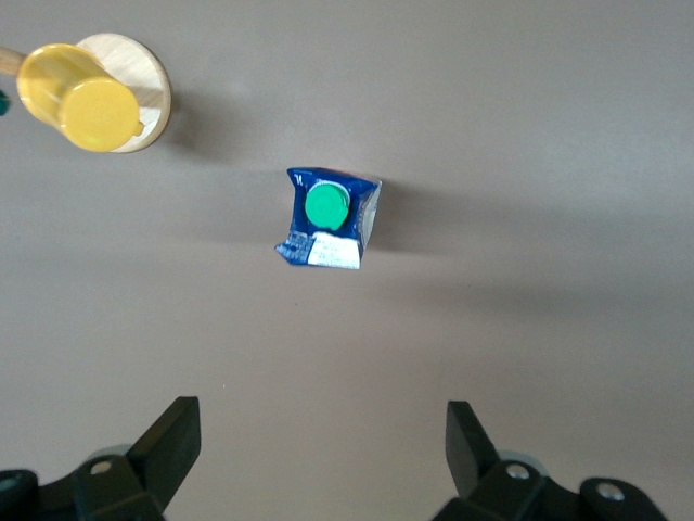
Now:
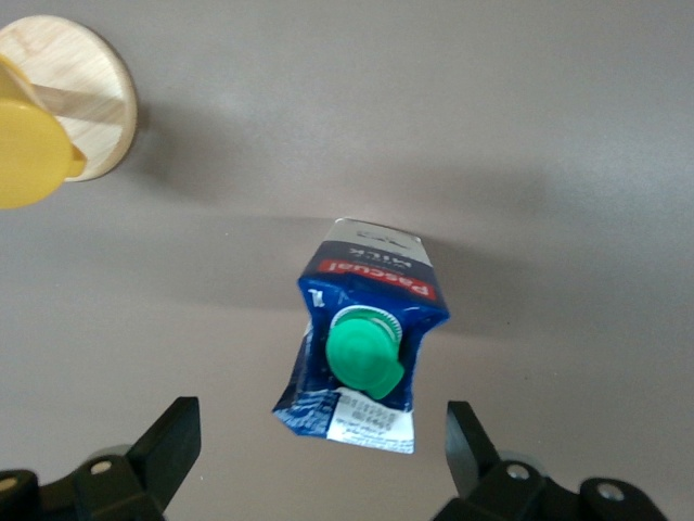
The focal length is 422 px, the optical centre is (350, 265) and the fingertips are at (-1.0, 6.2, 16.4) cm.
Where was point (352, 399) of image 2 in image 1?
[322, 241]
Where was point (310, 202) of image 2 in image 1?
[299, 158]
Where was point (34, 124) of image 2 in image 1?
[116, 93]
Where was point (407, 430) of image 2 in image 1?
[354, 253]
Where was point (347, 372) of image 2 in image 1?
[317, 217]
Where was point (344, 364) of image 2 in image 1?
[315, 212]
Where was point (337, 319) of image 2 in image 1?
[311, 191]
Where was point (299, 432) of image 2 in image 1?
[291, 262]
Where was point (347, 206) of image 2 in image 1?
[326, 160]
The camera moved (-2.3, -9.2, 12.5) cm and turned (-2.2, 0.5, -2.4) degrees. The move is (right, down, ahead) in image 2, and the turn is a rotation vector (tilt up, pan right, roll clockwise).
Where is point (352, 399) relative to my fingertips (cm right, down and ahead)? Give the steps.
In image 1: (322, 241)
Lens distortion: small
Corrected for the turn = (322, 241) rotated by (2.2, -0.5, 2.4) degrees = (320, 223)
Shift in y = 223 - 399 = -176 px
Pixels from centre = 223 - 265 = -42 px
Depth = (focal length × move down - pixels from centre × move ahead) / shift = (422 × (-9.2) - (-42) × 12.5) / (-176) = (-3882.4 - (-525)) / (-176) = -3357.4 / (-176) = 19.1 cm
Right of the camera = (x - centre x) × depth / focal length = (352 - 350) × 19.1 / 422 = 0.1 cm
Down from the camera = (y - centre y) × depth / focal length = (399 - 265) × 19.1 / 422 = 6.1 cm
Offset = (right, down, depth) - fingertips = (0.1, 6.1, 19.1) - (-1.0, 6.2, 16.4) = (1.1, -0.1, 2.7) cm
Between the fingers? no
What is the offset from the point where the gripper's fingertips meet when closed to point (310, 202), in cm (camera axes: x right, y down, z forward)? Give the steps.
In image 1: (299, 158)
Lens distortion: small
Corrected for the turn = (299, 158) rotated by (2.2, -0.5, 2.4) degrees = (300, 138)
Shift in y = 138 - 202 = -64 px
Pixels from centre = 138 - 265 = -127 px
Depth = (focal length × move down - pixels from centre × move ahead) / shift = (422 × (-9.2) - (-127) × 12.5) / (-64) = (-3882.4 - (-1587.5)) / (-64) = -2294.9 / (-64) = 35.9 cm
Right of the camera = (x - centre x) × depth / focal length = (310 - 350) × 35.9 / 422 = -3.4 cm
Down from the camera = (y - centre y) × depth / focal length = (202 - 265) × 35.9 / 422 = -5.4 cm
Offset = (right, down, depth) - fingertips = (-3.4, -5.4, 35.9) - (-1.0, 6.2, 16.4) = (-2.4, -11.6, 19.5) cm
Between the fingers? no
